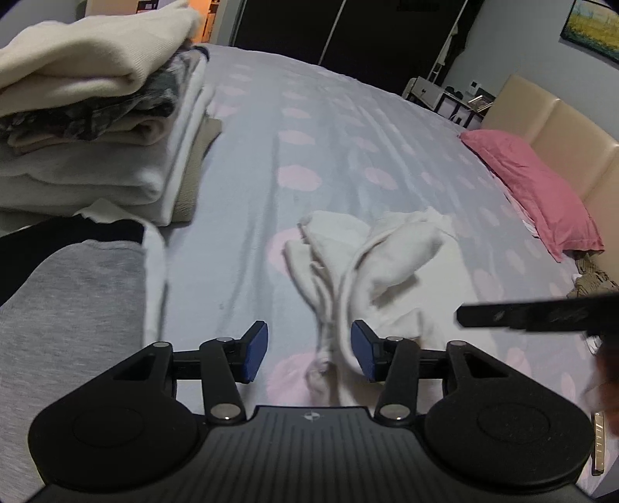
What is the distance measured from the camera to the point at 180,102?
0.244 metres

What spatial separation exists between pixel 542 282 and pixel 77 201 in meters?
0.833

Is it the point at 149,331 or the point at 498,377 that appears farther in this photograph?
the point at 149,331

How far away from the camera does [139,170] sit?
0.660 feet

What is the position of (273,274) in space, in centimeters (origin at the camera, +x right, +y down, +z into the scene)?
(-3.7, 1.8, 28.3)

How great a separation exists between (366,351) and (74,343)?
16.2 cm

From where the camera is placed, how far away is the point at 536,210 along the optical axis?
0.736m

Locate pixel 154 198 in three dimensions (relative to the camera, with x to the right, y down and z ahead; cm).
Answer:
(-13.7, -5.1, 22.1)

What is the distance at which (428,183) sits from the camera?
59.6 cm

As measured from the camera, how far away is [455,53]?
72.52 inches

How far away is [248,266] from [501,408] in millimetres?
253

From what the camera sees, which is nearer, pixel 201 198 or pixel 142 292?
pixel 142 292

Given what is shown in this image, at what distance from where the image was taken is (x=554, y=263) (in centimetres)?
63.1

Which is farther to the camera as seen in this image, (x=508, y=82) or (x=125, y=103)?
(x=508, y=82)

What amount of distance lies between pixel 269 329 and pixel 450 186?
1.974ft

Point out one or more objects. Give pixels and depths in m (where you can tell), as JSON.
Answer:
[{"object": "white garment", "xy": [387, 267]}, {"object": "pink pillow", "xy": [534, 186], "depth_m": 0.762}]

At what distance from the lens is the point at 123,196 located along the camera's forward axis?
0.211 m

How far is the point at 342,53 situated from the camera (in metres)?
1.901
